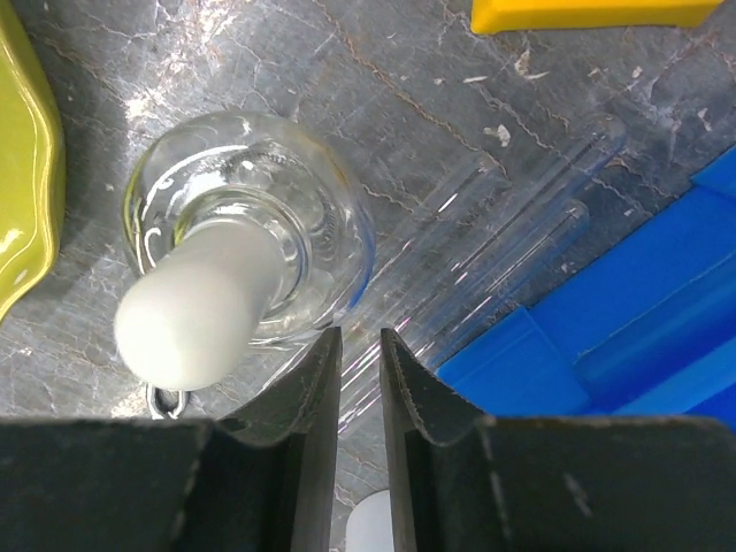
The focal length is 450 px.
How far does the surface at x=470, y=349 lie from the point of view of this shot, in centimetres? Roughly is fine. Spell it out. Answer: twenty centimetres
Tell me the distance from the viewpoint to the surface at x=320, y=99. (in centimetres) Roughly is fine. Spell it out. Answer: seventeen centimetres
Distance of the surface at x=491, y=58 from the lens, in centimetres? Roughly is fine. Spell it out. Answer: sixteen centimetres
Which is farther out, the surface at x=163, y=362 or the surface at x=391, y=63? Answer: the surface at x=391, y=63
What depth does the camera see the surface at x=442, y=86 at, in centimetres? Roughly is fine. Spell it out. Answer: sixteen centimetres
